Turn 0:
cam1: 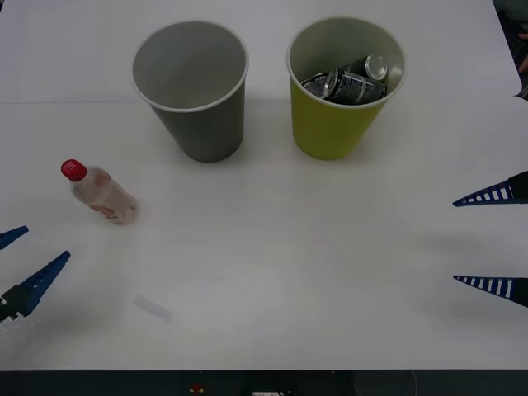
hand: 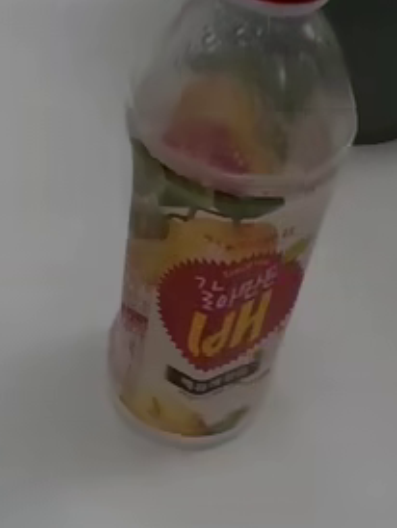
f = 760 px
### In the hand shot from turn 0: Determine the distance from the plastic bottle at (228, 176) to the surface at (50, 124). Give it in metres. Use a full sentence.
The distance separating the plastic bottle at (228, 176) and the surface at (50, 124) is roughly 0.247 meters.

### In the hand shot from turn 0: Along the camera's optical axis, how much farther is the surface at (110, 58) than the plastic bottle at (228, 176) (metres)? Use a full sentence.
The surface at (110, 58) is farther from the camera than the plastic bottle at (228, 176) by 0.271 meters.

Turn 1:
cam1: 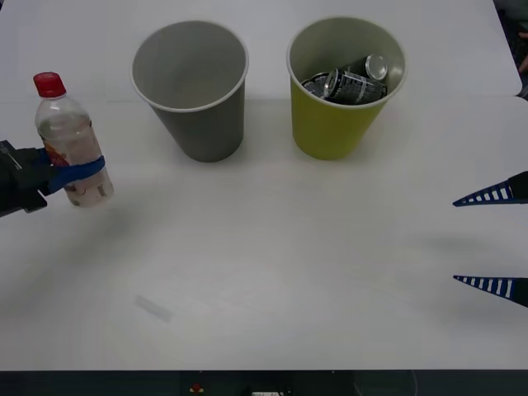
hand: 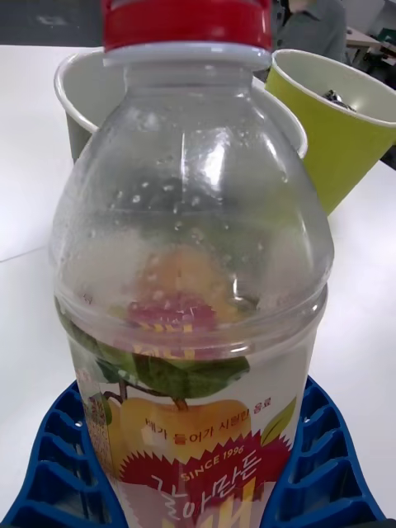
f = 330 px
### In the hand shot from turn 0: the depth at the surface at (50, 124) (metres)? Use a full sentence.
The camera sees the surface at (50, 124) at a depth of 0.428 meters.

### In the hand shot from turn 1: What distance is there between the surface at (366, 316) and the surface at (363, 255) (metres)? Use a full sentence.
The segment joining the surface at (366, 316) and the surface at (363, 255) has a length of 0.136 meters.

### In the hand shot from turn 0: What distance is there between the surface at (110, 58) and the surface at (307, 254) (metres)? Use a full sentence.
Going straight from the surface at (110, 58) to the surface at (307, 254) covers 0.273 meters.

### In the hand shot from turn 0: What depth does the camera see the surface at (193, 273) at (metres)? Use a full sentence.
By my estimate, the surface at (193, 273) is 0.235 meters from the camera.

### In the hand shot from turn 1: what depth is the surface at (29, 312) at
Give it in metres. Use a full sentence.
By my estimate, the surface at (29, 312) is 0.355 meters from the camera.

